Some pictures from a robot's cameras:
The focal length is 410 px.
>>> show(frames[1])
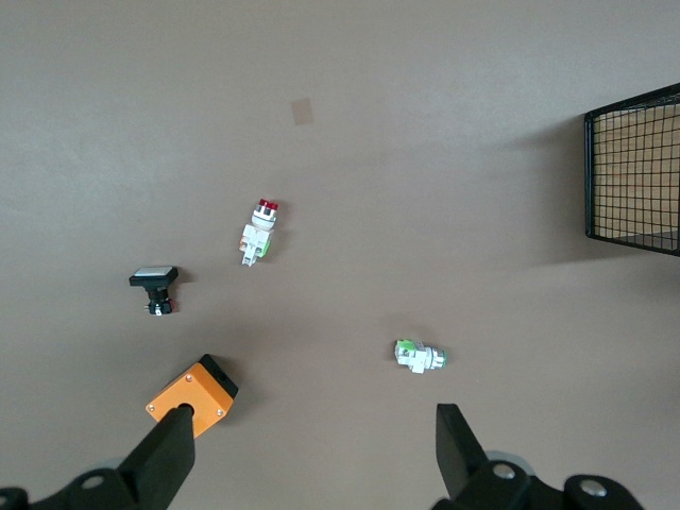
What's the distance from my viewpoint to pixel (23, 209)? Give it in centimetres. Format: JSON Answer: {"estimate_cm": 53.1}
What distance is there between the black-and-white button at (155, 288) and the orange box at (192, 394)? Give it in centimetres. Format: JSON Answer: {"estimate_cm": 14.1}
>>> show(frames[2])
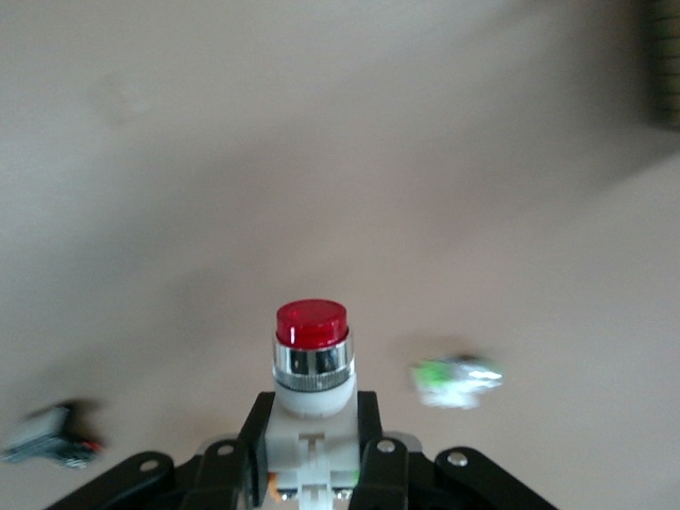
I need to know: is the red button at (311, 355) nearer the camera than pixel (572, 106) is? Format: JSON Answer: {"estimate": true}
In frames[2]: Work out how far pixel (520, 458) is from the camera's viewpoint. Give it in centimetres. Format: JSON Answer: {"estimate_cm": 46.9}
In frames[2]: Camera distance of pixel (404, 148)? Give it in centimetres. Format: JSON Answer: {"estimate_cm": 29.9}
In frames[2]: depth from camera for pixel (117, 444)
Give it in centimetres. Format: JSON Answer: {"estimate_cm": 38.2}
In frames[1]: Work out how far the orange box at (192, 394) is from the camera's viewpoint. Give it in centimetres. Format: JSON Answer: {"estimate_cm": 50.7}
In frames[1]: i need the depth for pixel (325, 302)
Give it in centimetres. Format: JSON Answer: {"estimate_cm": 55.4}
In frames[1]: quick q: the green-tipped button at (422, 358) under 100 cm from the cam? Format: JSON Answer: {"estimate": true}
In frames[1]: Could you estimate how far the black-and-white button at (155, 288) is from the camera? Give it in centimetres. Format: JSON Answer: {"estimate_cm": 52.1}
